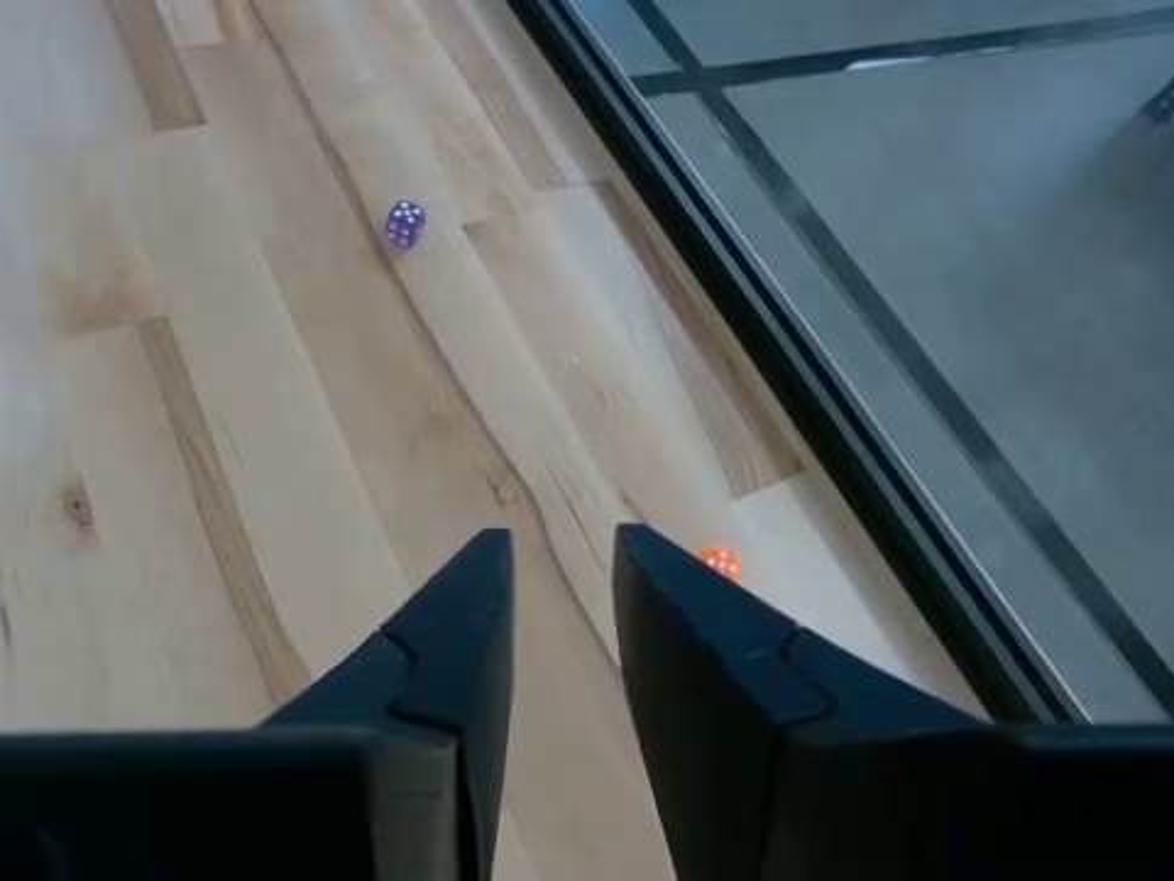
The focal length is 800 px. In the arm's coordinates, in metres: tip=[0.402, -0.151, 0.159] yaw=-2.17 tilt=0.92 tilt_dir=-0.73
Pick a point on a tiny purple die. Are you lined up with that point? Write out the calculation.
Tiny purple die: at (404, 219)
Where the gripper would land, going straight down: (442, 769)
Offset right in the image ≈ -0.028 m
Offset up in the image ≈ 0.213 m
Image right, in the arm's axes = (cos(yaw), sin(yaw)) = (cos(-2.17), sin(-2.17)) = (-0.564, -0.826)
Image up, in the arm's axes = (-sin(yaw), cos(yaw)) = (0.826, -0.564)
Move = offset right * image right + offset up * image up = -0.028 * (-0.564, -0.826) + 0.213 * (0.826, -0.564) = (0.192, -0.097) m
Goal = tip + move = (0.402, -0.151) + (0.192, -0.097) = (0.594, -0.248) m
Length of the move = sqrt(0.192^2 + (-0.097)^2) = 0.215 m
Lined up (within 0.02 m)? 0.215 >= 0.02, so no
